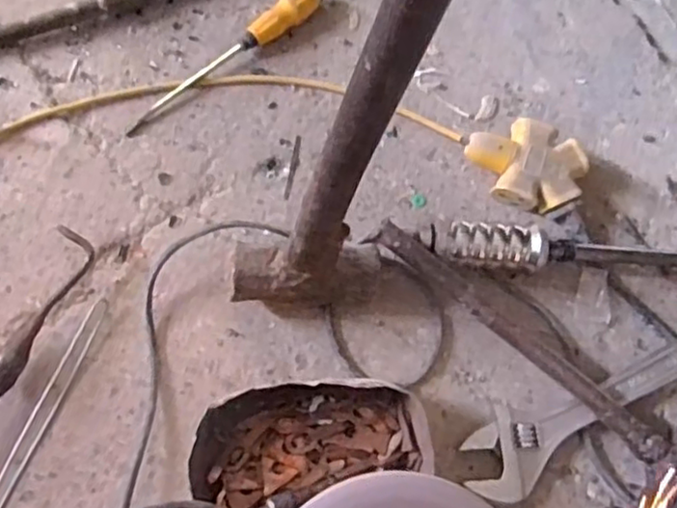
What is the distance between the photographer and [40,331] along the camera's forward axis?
58.1 centimetres

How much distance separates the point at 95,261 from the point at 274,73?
0.271 meters

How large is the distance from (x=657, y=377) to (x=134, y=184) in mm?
524

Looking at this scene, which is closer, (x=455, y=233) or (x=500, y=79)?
(x=455, y=233)

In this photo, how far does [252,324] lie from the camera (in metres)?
0.606

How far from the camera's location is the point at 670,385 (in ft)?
2.101

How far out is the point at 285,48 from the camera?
2.295 ft

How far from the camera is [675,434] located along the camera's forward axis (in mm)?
609

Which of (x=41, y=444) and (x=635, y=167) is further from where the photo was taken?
(x=635, y=167)

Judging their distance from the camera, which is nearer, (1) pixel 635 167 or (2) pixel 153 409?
(2) pixel 153 409

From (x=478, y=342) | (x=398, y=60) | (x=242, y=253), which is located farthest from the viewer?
(x=478, y=342)

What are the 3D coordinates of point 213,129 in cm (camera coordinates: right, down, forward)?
(-13.1, -13.0, 66.6)

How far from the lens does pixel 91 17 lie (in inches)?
26.95

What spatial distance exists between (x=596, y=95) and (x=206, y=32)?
0.432 meters

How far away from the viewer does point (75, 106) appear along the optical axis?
66.3 cm

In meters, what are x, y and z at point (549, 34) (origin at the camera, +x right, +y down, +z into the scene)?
(0.237, -0.250, 0.734)

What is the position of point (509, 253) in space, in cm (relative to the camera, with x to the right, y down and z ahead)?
(15.6, -0.3, 60.9)

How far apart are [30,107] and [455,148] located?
1.464ft

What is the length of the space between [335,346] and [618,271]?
29.2 cm

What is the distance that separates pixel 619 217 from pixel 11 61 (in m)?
0.655

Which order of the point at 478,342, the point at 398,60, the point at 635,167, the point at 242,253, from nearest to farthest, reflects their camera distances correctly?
the point at 398,60 < the point at 242,253 < the point at 478,342 < the point at 635,167

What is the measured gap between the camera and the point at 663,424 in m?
0.616

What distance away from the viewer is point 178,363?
1.938 feet
